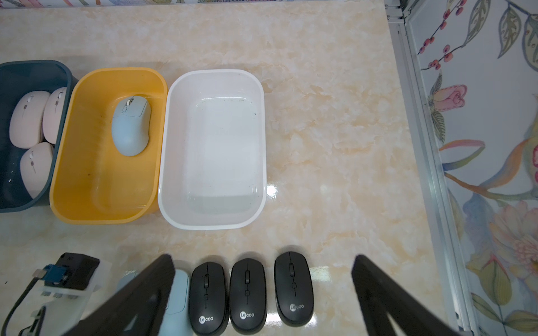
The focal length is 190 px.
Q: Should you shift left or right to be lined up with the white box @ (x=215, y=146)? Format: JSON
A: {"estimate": "left"}
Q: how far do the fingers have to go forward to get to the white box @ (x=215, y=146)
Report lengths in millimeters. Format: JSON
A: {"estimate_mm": 274}
